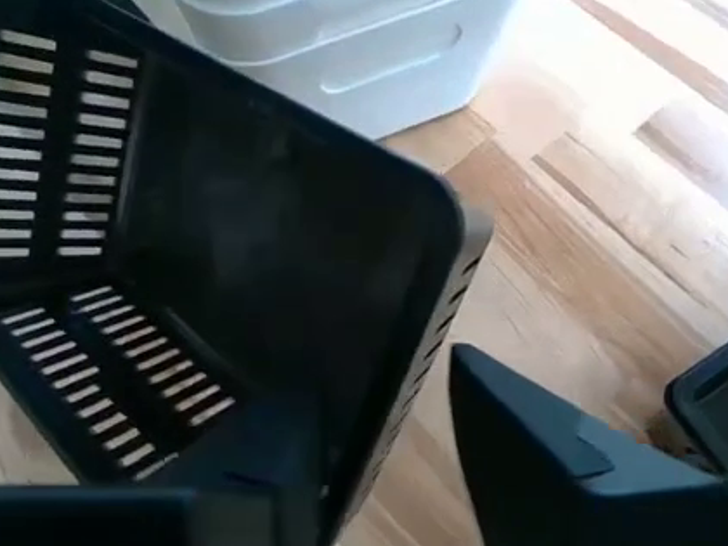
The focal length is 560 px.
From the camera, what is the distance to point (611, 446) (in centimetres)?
6.8

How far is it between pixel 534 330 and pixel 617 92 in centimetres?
13.5

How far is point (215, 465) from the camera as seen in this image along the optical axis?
60 mm

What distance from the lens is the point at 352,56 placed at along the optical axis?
0.202 metres

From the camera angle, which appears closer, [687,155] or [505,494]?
[505,494]

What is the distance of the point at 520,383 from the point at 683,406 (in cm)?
11.3

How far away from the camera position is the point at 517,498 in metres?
0.076

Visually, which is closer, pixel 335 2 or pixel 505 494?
pixel 505 494

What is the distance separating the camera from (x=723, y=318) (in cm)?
24.3

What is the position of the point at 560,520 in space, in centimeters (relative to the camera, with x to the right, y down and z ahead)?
(2.2, 2.8, 6.5)

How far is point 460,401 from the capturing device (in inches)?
3.81

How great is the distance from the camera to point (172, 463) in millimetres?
61

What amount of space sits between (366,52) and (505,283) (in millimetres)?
113

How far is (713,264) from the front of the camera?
25.2cm

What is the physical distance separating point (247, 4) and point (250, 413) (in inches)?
5.23

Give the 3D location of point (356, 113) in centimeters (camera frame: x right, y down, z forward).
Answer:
(-0.4, -6.8, 23.9)

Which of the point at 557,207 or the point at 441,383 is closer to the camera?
the point at 441,383
